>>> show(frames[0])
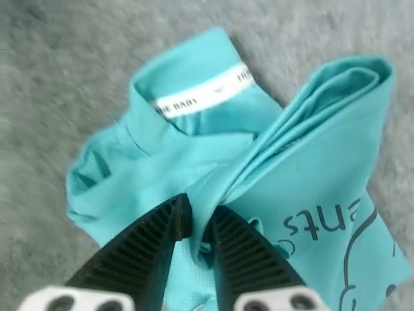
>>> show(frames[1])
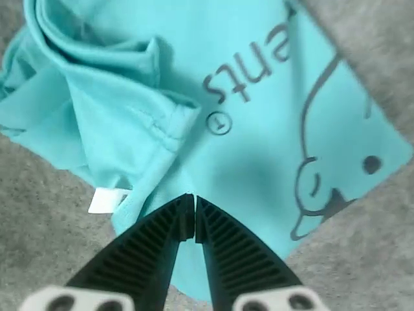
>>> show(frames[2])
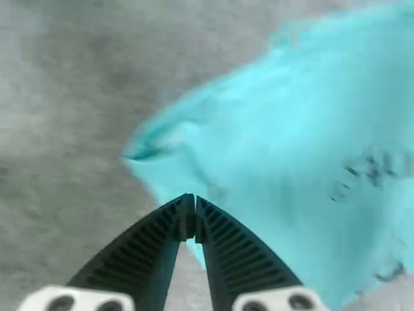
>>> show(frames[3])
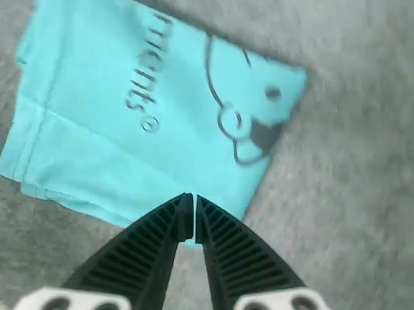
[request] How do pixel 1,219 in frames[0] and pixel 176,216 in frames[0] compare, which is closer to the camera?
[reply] pixel 176,216 in frames[0]
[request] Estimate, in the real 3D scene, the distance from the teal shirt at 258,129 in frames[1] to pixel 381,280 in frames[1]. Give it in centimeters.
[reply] 14.4cm
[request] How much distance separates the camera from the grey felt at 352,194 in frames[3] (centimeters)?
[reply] 22.8cm
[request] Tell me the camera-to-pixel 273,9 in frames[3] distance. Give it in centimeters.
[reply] 19.8cm
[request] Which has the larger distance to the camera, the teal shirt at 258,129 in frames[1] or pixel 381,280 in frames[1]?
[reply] pixel 381,280 in frames[1]
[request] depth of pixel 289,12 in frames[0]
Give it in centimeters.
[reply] 15.1cm
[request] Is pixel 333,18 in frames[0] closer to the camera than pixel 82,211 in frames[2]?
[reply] yes
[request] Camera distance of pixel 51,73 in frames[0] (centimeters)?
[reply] 14.8cm
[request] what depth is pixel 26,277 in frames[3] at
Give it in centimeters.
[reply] 25.0cm
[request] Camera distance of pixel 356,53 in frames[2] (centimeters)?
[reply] 14.9cm
